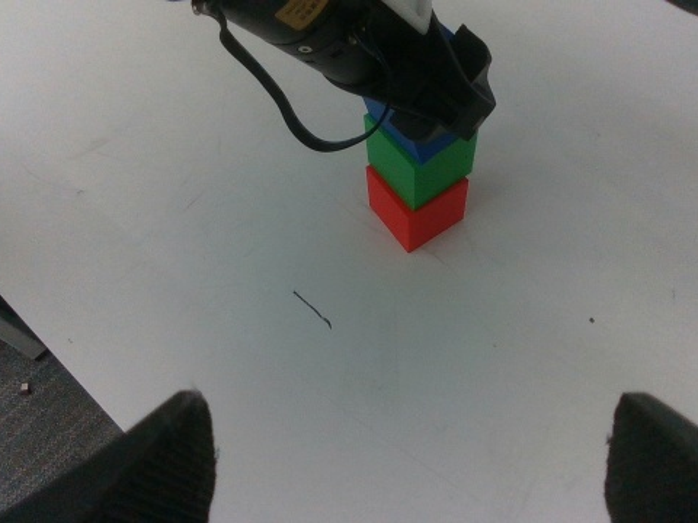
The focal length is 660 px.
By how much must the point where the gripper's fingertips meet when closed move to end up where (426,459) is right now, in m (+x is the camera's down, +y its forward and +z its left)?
(0.088, 0.280, -0.037)

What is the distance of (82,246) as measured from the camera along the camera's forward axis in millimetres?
483

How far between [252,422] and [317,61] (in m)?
0.240

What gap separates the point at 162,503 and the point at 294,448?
32.3 cm

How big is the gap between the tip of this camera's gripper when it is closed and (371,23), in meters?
0.191

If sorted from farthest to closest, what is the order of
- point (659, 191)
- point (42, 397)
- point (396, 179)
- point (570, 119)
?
point (42, 397) > point (570, 119) > point (659, 191) > point (396, 179)

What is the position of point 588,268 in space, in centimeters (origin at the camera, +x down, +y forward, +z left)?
(0.5, 45.1, -16.5)

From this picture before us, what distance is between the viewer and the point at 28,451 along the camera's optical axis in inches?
50.41

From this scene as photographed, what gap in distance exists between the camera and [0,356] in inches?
54.04

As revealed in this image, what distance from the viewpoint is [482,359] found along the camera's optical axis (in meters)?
0.425

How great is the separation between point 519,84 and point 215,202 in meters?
0.259

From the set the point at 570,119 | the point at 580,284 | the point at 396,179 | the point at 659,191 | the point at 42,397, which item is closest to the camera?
the point at 396,179

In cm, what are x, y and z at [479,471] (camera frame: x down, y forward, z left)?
(12.7, 39.4, -7.8)

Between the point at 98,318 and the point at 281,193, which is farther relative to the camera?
the point at 281,193

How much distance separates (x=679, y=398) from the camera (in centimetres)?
40.7

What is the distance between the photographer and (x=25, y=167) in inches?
20.43

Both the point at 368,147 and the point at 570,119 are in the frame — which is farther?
the point at 570,119

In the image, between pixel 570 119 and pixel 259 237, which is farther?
pixel 570 119

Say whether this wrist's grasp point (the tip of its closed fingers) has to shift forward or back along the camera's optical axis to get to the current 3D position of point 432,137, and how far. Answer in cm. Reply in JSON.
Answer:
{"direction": "forward", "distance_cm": 24.0}

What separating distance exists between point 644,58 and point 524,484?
1.176 ft

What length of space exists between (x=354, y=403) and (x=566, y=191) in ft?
0.723

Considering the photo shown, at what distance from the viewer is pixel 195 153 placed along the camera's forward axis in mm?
515

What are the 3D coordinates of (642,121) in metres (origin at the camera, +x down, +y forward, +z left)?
(-0.108, 0.505, -0.226)

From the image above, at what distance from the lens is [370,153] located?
1.390 ft

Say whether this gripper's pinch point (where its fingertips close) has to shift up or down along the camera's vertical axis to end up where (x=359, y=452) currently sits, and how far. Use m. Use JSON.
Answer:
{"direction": "down", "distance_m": 0.085}

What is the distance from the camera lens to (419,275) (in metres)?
0.456

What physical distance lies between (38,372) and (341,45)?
129.6 centimetres
